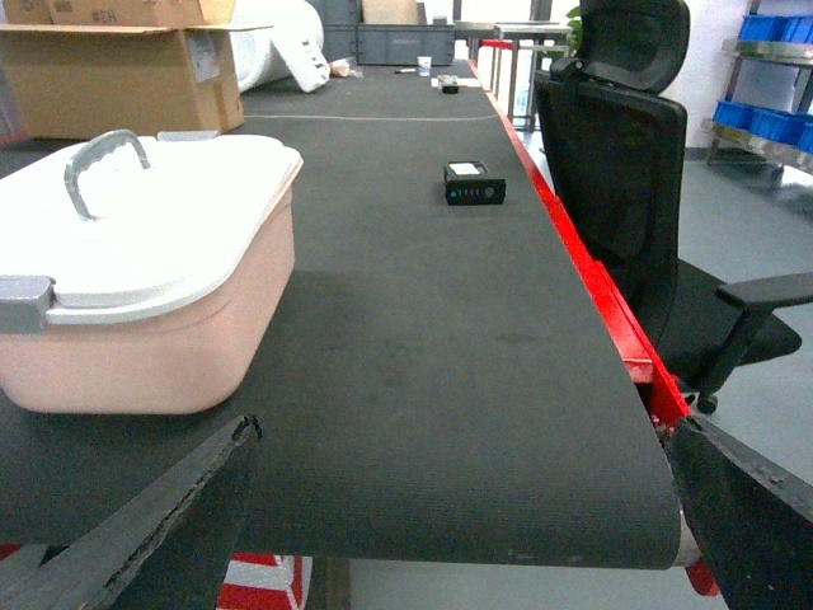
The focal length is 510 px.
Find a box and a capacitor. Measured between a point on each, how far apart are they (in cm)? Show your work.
Box: at (141, 361), depth ≈ 36.2 cm
Capacitor: at (475, 181), depth ≈ 85.2 cm
Offset in the image plane ≈ 39.4 cm
Depth offset = 85.2 − 36.2 = 49.0 cm
Straight-line distance = √(offset in the image plane² + depth offset²) = √(39.4² + 49.0²) = 62.9 cm
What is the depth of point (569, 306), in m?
0.571
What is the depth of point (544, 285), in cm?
61.4
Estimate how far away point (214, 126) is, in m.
1.267
